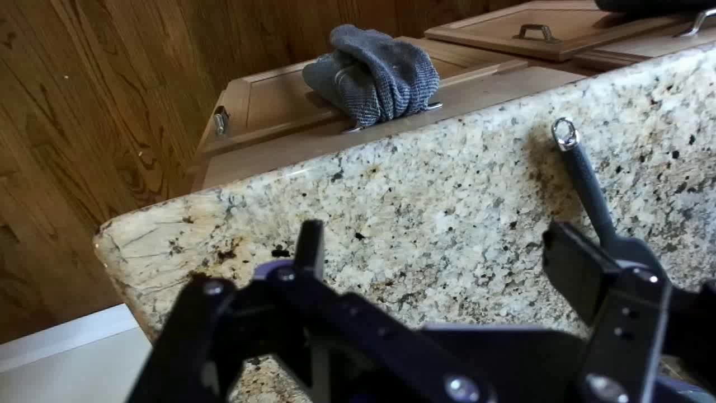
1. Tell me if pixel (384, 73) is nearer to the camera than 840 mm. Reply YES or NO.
YES
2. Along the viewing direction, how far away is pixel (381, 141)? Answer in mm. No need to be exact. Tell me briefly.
Its depth is about 377 mm.
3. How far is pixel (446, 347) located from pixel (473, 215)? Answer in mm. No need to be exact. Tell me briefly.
They're about 351 mm apart.
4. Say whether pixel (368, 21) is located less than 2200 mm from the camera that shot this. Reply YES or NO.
YES
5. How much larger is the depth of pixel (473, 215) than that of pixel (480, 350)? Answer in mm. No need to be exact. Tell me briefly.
Roughly 336 mm.
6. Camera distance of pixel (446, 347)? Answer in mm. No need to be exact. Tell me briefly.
About 89 mm.
